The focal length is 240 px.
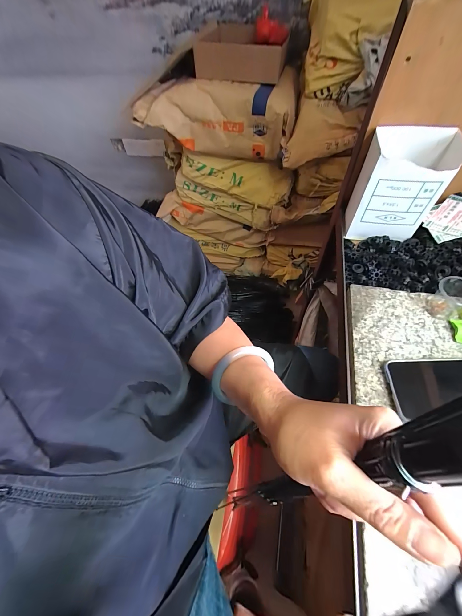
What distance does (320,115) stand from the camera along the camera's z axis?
2.462 ft

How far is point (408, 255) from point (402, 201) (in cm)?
9.0

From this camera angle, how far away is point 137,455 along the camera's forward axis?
0.189 m

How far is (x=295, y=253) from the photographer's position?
4.097ft

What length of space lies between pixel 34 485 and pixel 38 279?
0.129 m

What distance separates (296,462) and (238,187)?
102.5cm

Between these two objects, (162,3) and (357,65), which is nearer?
(357,65)

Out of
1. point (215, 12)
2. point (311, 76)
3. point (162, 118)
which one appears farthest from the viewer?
point (215, 12)

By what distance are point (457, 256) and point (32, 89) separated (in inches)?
77.20

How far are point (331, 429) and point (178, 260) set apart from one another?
0.741 feet

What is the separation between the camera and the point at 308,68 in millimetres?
752

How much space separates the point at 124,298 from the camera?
0.194 metres

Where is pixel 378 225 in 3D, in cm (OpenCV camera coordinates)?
(27.4, -15.2, 45.4)

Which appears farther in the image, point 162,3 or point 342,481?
point 162,3

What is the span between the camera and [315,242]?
1.161 meters

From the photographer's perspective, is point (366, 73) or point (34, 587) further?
point (366, 73)

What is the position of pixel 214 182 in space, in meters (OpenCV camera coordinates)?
(-0.066, -0.514, 1.000)

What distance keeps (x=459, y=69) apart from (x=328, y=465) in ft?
1.704

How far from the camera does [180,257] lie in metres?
0.289

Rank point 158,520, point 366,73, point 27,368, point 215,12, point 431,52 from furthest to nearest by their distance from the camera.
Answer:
point 215,12
point 366,73
point 431,52
point 158,520
point 27,368

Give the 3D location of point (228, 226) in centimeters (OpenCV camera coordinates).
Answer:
(-1.5, -40.8, 122.6)

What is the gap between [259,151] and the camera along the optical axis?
33.71 inches

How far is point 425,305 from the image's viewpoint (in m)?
0.368
